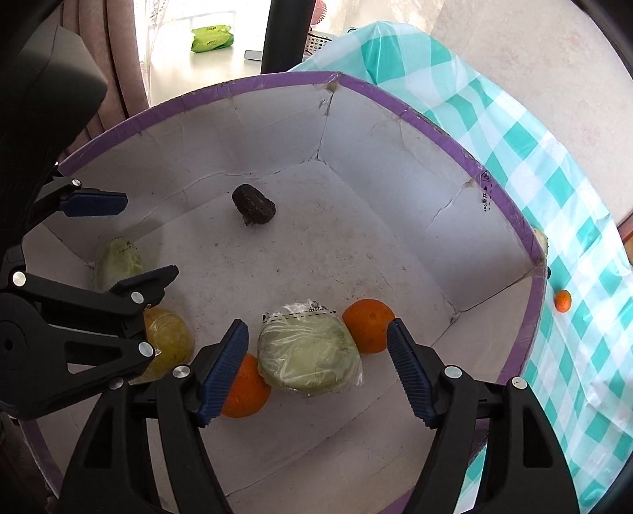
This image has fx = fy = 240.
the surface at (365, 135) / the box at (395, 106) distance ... 47mm
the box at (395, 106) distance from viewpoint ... 174mm
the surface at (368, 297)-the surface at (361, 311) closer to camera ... the surface at (361, 311)
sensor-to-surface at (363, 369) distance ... 181mm
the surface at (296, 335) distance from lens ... 137mm
